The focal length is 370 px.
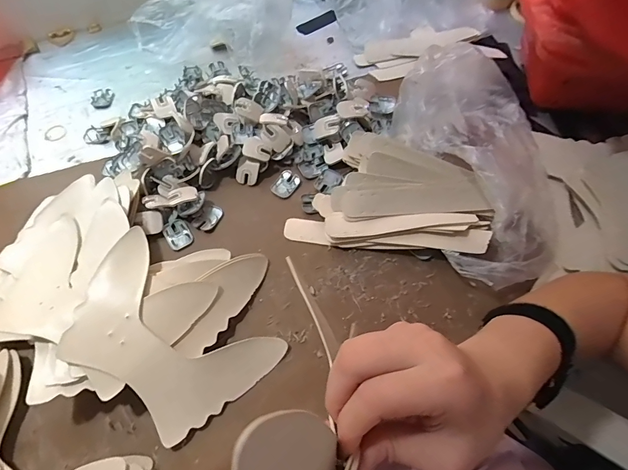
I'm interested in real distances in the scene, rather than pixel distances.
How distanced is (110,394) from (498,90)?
555 millimetres

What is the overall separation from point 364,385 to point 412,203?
1.032ft

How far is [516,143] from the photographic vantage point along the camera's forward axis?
1.433ft

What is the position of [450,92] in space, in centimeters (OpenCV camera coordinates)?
(18.2, -19.2, 50.0)

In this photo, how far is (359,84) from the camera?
585 mm

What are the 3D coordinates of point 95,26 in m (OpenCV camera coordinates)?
(-0.419, -0.400, 0.691)

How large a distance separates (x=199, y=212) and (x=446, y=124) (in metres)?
0.337

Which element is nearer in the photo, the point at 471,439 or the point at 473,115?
the point at 471,439

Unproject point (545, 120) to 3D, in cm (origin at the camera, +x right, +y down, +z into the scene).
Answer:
(35.2, -17.4, 57.3)

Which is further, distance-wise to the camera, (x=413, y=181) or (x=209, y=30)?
(x=209, y=30)

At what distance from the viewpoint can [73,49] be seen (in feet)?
2.191

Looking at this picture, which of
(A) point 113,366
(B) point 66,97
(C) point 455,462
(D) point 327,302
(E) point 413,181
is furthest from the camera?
(B) point 66,97

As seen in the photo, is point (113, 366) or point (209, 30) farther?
point (209, 30)

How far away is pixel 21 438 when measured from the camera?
1.194ft

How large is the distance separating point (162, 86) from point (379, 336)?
58.8 cm

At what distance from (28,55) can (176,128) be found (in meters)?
0.419

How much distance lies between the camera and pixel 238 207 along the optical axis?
0.500 m

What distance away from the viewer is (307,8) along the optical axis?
73.5 centimetres

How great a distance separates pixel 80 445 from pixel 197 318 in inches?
6.60

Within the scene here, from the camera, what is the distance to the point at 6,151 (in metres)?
0.546

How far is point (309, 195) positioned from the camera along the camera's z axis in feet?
1.652

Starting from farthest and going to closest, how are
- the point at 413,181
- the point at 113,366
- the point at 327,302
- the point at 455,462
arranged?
the point at 413,181 → the point at 327,302 → the point at 113,366 → the point at 455,462

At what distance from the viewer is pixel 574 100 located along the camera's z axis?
1.986 feet
